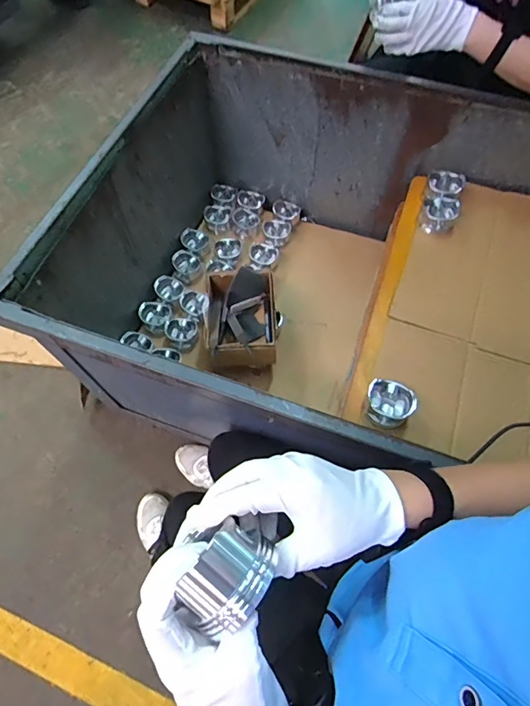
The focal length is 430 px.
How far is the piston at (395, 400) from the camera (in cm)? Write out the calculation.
Edge pixels: (367, 403), (418, 403)
True span: about 8.5 cm
Apparent span = 418 - 367 = 51 px
Distance from the camera = focal length * true span / apparent span = 430 * 8.5 / 51 = 71.7 cm
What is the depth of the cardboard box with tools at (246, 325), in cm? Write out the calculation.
Edge pixels: (243, 266), (243, 368)
True span: about 23.4 cm
Apparent span = 368 - 266 = 102 px
Distance from the camera = focal length * true span / apparent span = 430 * 23.4 / 102 = 98.6 cm
